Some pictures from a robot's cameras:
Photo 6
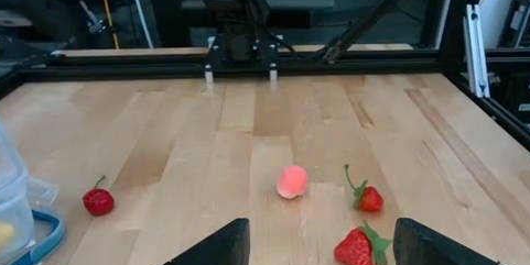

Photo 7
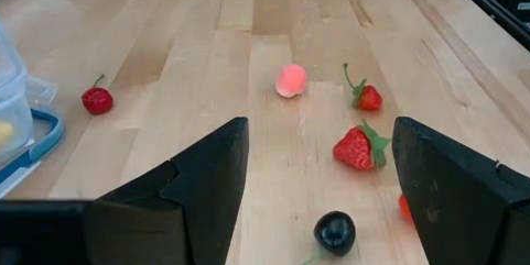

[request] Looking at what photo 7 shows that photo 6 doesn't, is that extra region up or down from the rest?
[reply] down
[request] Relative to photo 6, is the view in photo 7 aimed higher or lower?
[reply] lower
